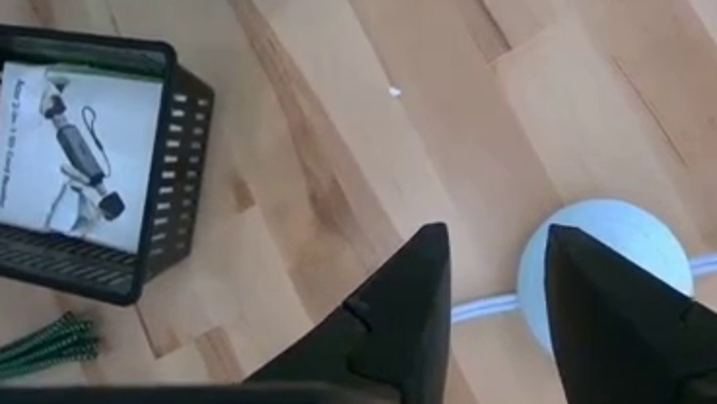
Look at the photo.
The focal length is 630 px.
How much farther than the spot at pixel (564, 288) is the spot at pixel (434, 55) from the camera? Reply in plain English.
Along the optical axis, the spot at pixel (434, 55) is offset behind the spot at pixel (564, 288) by 7.7 inches.

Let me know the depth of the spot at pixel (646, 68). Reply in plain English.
The picture puts the spot at pixel (646, 68) at a depth of 9.9 inches.

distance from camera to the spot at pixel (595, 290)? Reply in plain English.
The z-distance from the camera to the spot at pixel (595, 290) is 3.1 inches.

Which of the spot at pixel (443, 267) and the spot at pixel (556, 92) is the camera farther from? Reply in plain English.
In terms of distance to the camera, between the spot at pixel (443, 267) and the spot at pixel (556, 92) the larger belongs to the spot at pixel (556, 92).

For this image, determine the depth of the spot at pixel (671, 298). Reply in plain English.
The camera is separated from the spot at pixel (671, 298) by 2.9 inches.

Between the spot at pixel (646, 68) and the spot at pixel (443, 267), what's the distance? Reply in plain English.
In the real scene, the spot at pixel (646, 68) and the spot at pixel (443, 267) are separated by 8.1 inches, point to point.

